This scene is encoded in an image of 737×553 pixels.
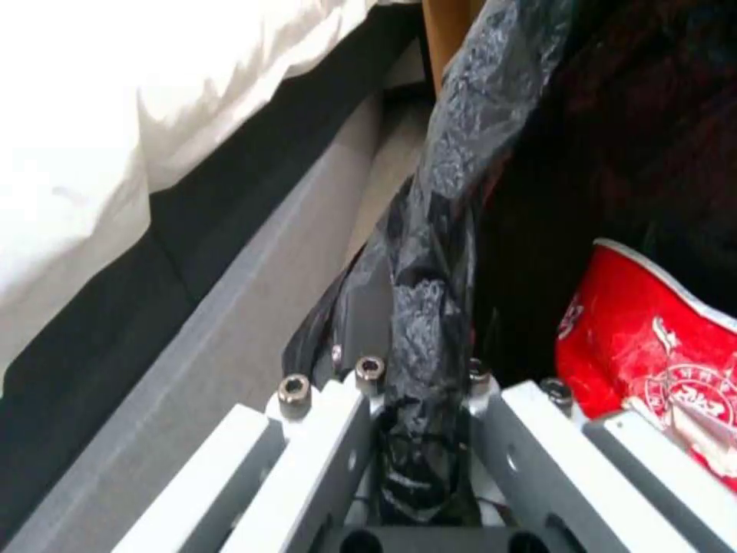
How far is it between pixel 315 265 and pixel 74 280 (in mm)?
349

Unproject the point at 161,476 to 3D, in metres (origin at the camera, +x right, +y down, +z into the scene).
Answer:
(-0.218, 0.152, 0.383)

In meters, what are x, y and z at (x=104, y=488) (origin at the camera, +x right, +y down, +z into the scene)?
(-0.246, 0.144, 0.340)

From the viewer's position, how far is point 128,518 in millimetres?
359

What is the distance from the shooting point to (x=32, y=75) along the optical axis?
0.828 feet

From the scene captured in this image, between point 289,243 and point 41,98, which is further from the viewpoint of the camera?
point 289,243

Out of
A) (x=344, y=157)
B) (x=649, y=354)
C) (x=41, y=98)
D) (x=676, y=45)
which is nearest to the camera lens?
(x=676, y=45)

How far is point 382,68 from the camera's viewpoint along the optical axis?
0.82 m

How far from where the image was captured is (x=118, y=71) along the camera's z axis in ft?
0.98

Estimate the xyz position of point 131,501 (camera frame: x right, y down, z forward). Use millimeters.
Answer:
(-234, 161, 359)

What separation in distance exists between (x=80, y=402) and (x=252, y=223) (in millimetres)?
252

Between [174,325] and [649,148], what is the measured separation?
1.436 ft

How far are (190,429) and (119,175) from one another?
213mm

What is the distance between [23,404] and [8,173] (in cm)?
14.4

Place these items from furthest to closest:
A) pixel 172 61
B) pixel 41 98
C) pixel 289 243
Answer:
pixel 289 243, pixel 172 61, pixel 41 98

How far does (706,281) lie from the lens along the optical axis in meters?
0.18

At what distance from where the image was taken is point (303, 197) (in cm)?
59.7

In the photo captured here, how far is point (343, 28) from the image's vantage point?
23.29 inches

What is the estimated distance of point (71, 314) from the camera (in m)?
0.32

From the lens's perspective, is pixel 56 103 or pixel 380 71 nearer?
pixel 56 103

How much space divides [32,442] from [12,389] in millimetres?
41

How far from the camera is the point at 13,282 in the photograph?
10.25 inches

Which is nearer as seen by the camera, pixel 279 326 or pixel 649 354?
pixel 649 354
